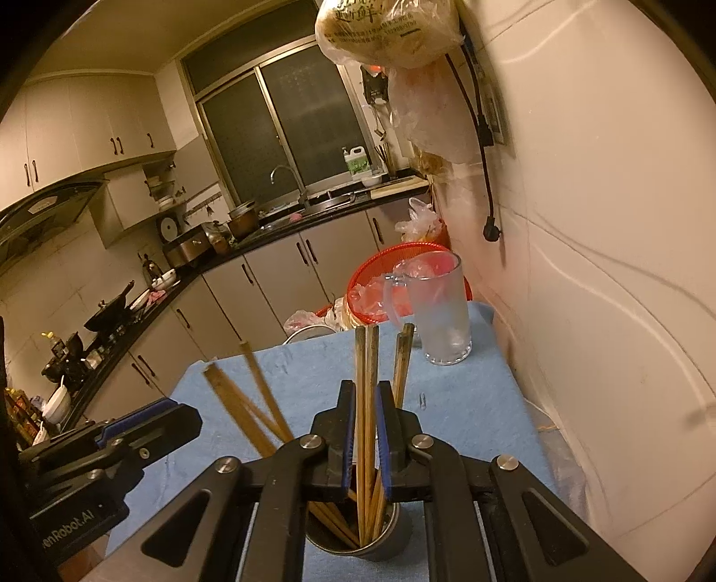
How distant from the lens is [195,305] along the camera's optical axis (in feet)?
4.679

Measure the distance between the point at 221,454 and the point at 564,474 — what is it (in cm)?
55.9

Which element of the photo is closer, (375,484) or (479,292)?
(375,484)

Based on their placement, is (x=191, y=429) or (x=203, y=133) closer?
(x=191, y=429)

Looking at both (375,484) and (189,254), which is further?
(189,254)

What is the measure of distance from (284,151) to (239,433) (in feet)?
6.260

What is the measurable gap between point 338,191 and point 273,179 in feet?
1.762

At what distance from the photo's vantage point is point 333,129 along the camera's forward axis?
1594 mm

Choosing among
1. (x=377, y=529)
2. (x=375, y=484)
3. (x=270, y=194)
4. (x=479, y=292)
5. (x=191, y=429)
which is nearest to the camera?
(x=191, y=429)

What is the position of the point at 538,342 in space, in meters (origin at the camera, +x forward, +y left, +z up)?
(0.448, -0.336, -0.051)

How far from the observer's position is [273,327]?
174.3 centimetres

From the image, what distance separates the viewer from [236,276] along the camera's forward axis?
152.6cm

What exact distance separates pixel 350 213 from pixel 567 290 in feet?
3.819

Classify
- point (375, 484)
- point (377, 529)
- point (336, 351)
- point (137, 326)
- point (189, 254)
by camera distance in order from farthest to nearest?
point (189, 254)
point (137, 326)
point (336, 351)
point (375, 484)
point (377, 529)

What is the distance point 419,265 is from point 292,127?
6.068 feet

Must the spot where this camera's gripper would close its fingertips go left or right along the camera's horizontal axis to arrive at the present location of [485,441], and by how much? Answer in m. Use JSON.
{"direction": "right", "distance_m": 0.143}

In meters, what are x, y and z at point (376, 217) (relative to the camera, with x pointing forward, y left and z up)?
(1.315, -0.071, 0.490)

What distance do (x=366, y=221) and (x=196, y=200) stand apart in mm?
1464

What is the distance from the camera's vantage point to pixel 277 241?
1403mm

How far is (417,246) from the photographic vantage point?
0.837 metres

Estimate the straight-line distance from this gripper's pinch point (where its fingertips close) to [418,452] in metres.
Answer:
0.057

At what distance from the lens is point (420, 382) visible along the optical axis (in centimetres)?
38.4

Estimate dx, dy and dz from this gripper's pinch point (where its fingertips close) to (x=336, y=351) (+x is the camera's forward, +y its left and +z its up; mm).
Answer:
(371, 48, -28)

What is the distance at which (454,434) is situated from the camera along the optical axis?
0.298 metres

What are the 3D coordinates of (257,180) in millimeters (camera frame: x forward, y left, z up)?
(1785, 789, 1022)

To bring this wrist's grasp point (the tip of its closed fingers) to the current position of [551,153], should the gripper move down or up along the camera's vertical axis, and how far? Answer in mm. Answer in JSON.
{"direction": "up", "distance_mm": 236}

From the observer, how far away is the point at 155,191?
59.03 inches
